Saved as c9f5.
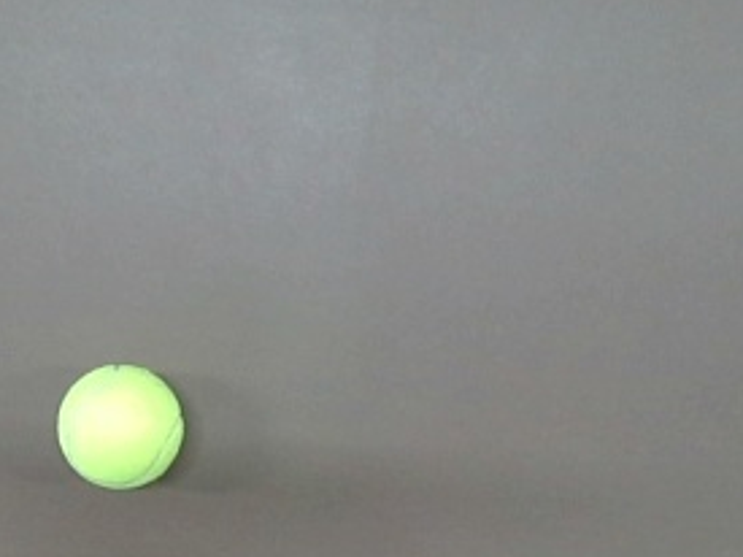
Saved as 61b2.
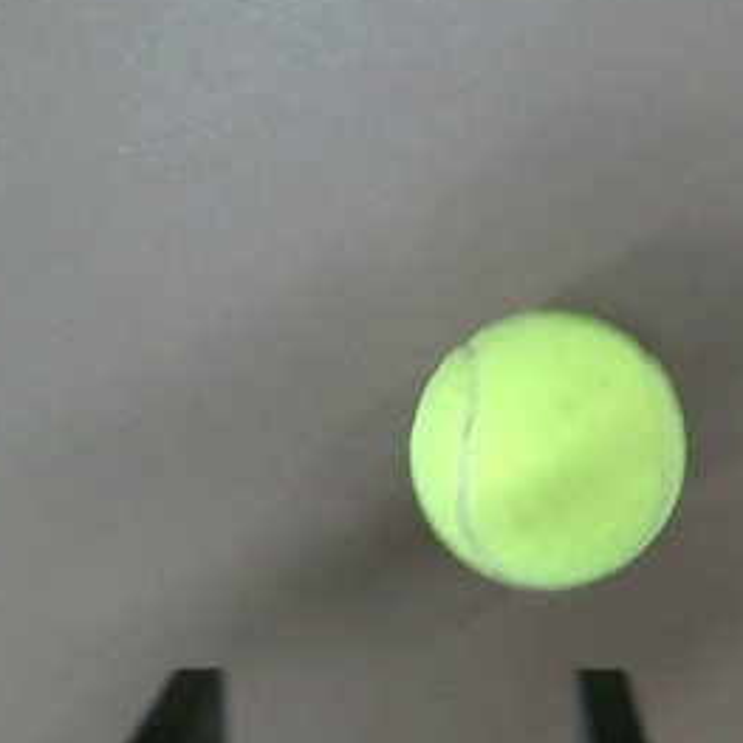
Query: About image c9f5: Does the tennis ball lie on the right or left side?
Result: left
